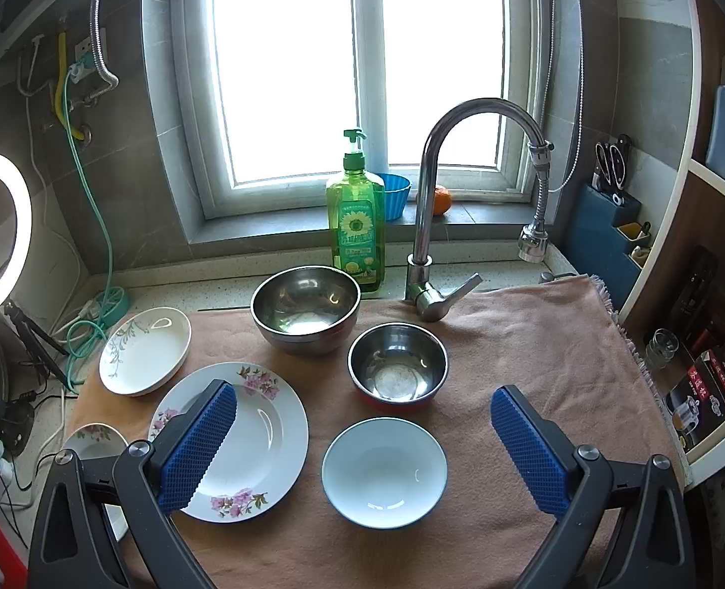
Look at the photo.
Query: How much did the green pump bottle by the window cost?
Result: The photo can't show that.
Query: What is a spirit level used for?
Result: It is used to check whether a surface is perfectly horizontal or vertical.
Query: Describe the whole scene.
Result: A brown cloth is spread over a counter beneath a bright window, with metal bowls, a pale bowl and some flowered dishes set out on it. A curved metal tap and a green pump bottle stand at the back. Two dark gripper fingers with blue textured pads reach in from the bottom of the view.
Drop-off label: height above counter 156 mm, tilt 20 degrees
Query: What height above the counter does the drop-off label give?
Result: 156 mm
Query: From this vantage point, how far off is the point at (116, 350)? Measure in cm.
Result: 39.1 centimetres
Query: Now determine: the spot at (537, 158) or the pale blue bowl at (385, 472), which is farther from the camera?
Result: The spot at (537, 158)
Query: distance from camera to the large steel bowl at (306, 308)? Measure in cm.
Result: 42.9 centimetres
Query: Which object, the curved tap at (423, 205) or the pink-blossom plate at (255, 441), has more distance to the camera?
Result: The curved tap
